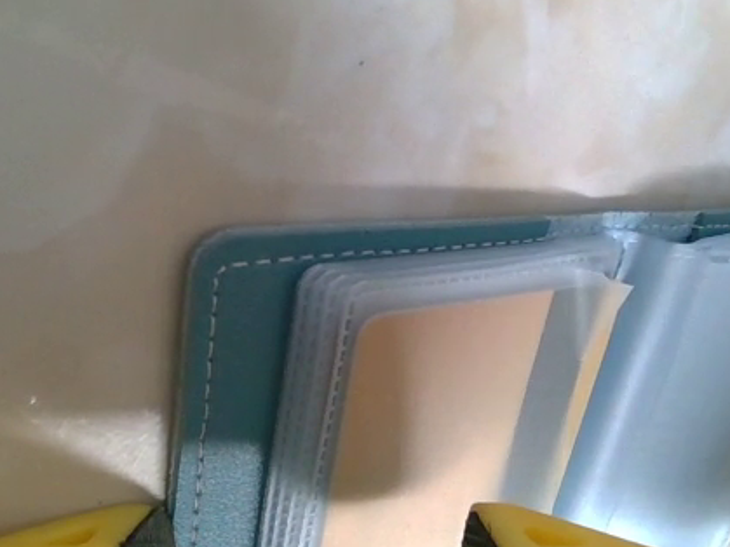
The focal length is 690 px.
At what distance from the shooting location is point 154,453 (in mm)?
85

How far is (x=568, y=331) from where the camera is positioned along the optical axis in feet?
0.36

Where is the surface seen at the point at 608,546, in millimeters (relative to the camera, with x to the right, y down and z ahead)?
(27, 30, 77)

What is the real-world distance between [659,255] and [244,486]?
3.14 inches

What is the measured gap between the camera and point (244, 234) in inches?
3.10

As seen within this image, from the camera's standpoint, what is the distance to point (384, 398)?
88 millimetres

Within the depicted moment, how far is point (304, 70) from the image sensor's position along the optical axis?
7.7 cm

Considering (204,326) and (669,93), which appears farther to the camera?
(669,93)

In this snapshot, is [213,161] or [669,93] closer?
[213,161]

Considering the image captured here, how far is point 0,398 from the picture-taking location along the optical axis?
7.0 cm

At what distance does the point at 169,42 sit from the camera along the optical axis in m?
0.07

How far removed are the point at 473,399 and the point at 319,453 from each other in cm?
2.6

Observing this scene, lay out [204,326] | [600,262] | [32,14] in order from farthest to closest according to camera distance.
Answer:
[600,262], [204,326], [32,14]

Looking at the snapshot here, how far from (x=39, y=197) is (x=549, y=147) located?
75 mm

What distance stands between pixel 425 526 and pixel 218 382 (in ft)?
0.15

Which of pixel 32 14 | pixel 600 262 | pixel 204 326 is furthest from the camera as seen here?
pixel 600 262

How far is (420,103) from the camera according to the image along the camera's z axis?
89 millimetres

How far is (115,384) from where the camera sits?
0.255ft

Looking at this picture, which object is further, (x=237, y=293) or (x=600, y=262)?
(x=600, y=262)

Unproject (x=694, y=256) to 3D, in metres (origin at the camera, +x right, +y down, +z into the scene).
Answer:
(0.056, -0.003, 0.122)

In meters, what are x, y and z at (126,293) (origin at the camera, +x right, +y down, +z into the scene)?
(-0.027, 0.002, 0.074)
